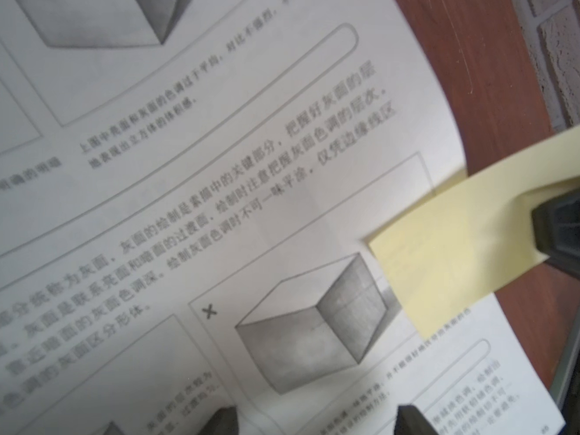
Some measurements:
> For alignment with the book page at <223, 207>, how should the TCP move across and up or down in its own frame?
Left: 3.2cm / up: 5.4cm
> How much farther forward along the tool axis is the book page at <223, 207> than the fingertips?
3.0cm
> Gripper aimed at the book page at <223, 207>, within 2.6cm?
No
